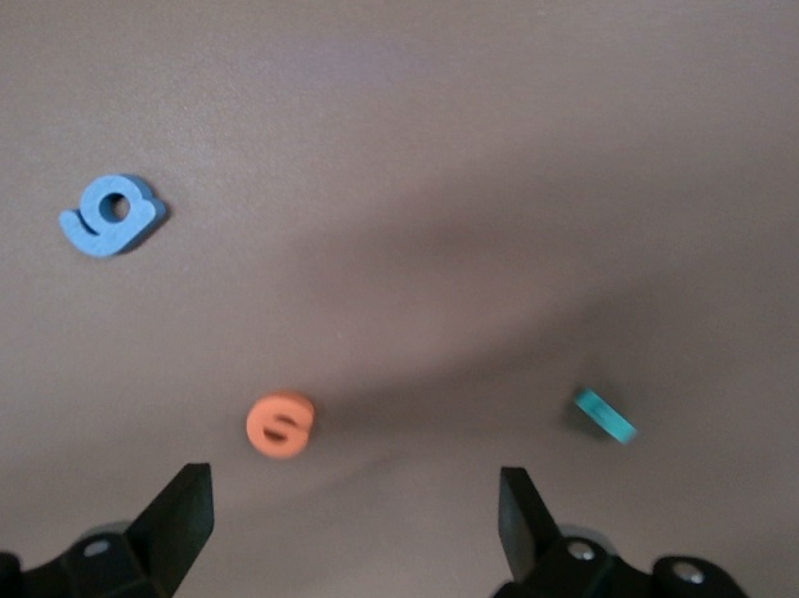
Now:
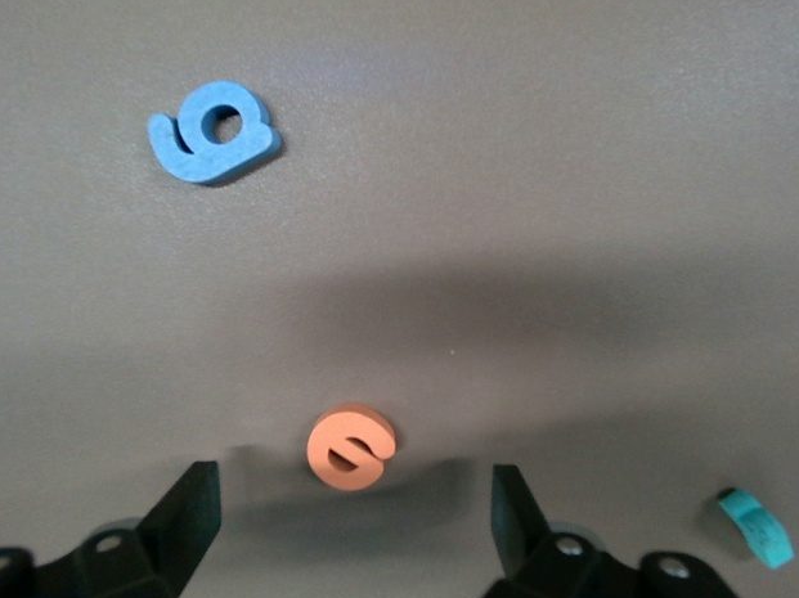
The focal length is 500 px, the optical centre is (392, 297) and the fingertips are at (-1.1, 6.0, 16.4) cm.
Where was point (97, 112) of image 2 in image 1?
[19, 218]
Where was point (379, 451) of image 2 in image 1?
[301, 423]
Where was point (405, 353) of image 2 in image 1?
[305, 343]
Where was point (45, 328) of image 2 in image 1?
[29, 387]
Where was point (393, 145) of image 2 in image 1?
[251, 190]
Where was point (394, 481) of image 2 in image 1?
[321, 442]
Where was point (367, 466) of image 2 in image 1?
[295, 436]
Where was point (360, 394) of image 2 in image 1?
[279, 382]
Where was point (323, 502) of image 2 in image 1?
[271, 469]
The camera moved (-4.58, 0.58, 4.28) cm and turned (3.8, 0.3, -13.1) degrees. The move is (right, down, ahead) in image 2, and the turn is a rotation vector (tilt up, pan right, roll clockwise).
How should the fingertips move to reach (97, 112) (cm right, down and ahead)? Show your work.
Match in image 1: (19, 218)
Lens distortion: small
Corrected for the turn = (19, 218) rotated by (-3.8, -0.3, 13.1) degrees = (44, 170)
Shift in y = 170 - 112 = 58 px
Pixels from centre = 170 - 297 = -127 px
Depth = (focal length × move down - pixels from centre × move ahead) / shift = (500 × 0.58 - (-127) × 4.28) / 58 = (290 - (-543.56)) / 58 = 833.56 / 58 = 14.4 cm
Right of the camera = (x - centre x) × depth / focal length = (97 - 392) × 14.4 / 500 = -8.5 cm
Down from the camera = (y - centre y) × depth / focal length = (112 - 297) × 14.4 / 500 = -5.3 cm
Offset = (right, down, depth) - fingertips = (-8.5, -5.3, 14.4) - (-1.1, 6.0, 16.4) = (-7.4, -11.3, -2.0) cm
Between the fingers? no
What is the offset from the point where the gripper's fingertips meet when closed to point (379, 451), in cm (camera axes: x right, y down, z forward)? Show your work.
Match in image 1: (301, 423)
Lens distortion: small
Corrected for the turn = (301, 423) rotated by (-3.8, -0.3, 13.1) degrees = (266, 434)
Shift in x = 266 - 379 = -113 px
Pixels from centre = 266 - 392 = -126 px
Depth = (focal length × move right - pixels from centre × move ahead) / shift = (500 × (-4.58) - (-126) × 4.28) / (-113) = (-2290 - (-539.28)) / (-113) = -1750.72 / (-113) = 15.5 cm
Right of the camera = (x - centre x) × depth / focal length = (379 - 392) × 15.5 / 500 = -0.4 cm
Down from the camera = (y - centre y) × depth / focal length = (451 - 297) × 15.5 / 500 = 4.8 cm
Offset = (right, down, depth) - fingertips = (-0.4, 4.8, 15.5) - (-1.1, 6.0, 16.4) = (0.7, -1.2, -0.9) cm
Between the fingers? maybe
